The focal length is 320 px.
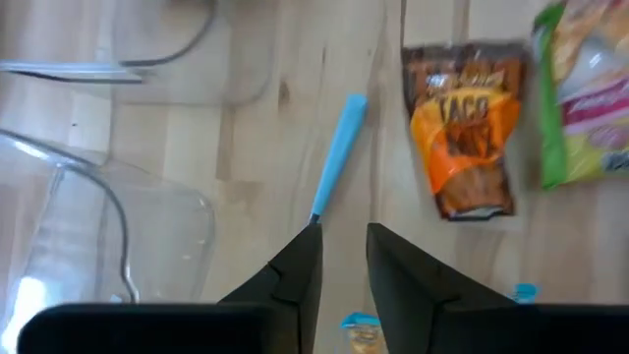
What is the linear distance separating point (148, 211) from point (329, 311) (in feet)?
0.522

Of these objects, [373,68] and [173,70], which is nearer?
[373,68]

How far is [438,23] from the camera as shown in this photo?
0.223m

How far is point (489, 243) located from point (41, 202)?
1.155 ft

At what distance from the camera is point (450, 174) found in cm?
19.2

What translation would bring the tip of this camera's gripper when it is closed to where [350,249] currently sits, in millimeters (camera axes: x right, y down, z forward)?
(13, 30, 117)

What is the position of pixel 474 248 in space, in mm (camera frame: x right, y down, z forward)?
(106, 46, 215)

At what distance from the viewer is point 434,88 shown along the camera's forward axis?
21.8cm

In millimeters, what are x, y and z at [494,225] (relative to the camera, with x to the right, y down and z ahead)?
(120, 31, 213)

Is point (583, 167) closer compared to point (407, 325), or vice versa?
point (407, 325)

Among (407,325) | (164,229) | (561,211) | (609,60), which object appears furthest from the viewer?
(164,229)

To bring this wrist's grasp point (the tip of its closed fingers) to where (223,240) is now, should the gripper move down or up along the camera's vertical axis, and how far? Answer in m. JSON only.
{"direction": "down", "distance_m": 0.027}

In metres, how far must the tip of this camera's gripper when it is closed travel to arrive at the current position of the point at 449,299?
0.053

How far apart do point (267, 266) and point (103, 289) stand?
0.251 metres

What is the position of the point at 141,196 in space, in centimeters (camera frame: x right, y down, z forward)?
(-14.0, 1.3, 25.1)

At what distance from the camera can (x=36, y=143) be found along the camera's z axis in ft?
0.874

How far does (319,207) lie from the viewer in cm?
22.6

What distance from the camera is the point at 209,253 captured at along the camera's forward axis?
24.2 cm

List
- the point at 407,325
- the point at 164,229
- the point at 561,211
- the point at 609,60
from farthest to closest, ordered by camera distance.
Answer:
1. the point at 164,229
2. the point at 561,211
3. the point at 609,60
4. the point at 407,325

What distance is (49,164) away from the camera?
264mm

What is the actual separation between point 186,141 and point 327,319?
17.1cm

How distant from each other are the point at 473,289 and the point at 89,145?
298mm

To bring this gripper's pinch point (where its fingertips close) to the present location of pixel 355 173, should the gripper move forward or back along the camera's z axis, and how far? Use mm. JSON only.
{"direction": "forward", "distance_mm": 118}

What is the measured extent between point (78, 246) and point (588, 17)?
0.385m

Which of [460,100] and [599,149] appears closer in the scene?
[599,149]

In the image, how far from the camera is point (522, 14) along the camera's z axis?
0.215 m

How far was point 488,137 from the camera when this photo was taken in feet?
0.651
